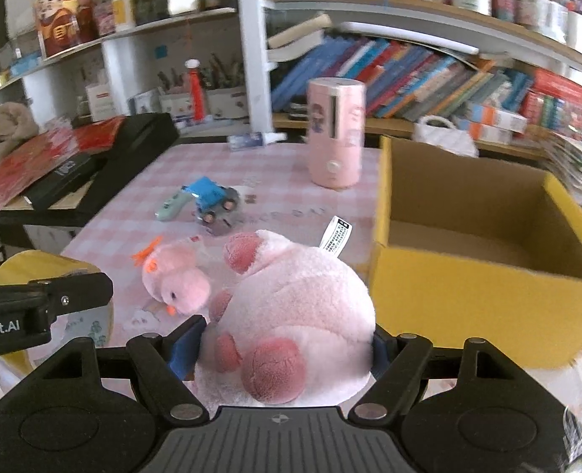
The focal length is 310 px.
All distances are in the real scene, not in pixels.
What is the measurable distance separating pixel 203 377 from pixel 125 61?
933 mm

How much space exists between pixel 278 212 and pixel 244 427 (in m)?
0.400

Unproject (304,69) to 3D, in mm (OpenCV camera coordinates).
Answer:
(34, -381, 643)

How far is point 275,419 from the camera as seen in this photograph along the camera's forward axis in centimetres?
5.3

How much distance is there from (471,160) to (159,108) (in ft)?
2.828

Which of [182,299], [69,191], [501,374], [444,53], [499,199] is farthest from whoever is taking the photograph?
[444,53]

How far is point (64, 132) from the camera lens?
0.649 metres

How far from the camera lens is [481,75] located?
1.833ft

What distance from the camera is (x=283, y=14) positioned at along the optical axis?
709 mm

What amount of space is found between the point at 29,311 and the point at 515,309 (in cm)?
29.3

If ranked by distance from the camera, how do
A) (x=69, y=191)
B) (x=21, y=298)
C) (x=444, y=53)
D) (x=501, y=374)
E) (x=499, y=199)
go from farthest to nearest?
1. (x=444, y=53)
2. (x=69, y=191)
3. (x=499, y=199)
4. (x=21, y=298)
5. (x=501, y=374)

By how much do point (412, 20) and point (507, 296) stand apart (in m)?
0.701

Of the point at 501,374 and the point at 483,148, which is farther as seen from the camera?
the point at 483,148

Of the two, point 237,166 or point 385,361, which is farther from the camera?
point 237,166

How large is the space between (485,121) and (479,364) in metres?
0.705

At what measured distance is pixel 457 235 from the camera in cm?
39.3

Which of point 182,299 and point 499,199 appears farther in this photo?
point 499,199

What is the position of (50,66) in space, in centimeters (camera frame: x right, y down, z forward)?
(-84.9, -62.0, 74.6)

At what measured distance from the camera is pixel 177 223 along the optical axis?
0.432 metres

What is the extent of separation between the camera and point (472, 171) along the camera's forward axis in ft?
1.117

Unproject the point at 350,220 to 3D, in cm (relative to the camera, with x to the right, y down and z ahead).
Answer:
(8.2, -2.3, 42.7)

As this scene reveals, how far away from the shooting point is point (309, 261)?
0.377 ft

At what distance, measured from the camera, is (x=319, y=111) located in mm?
431
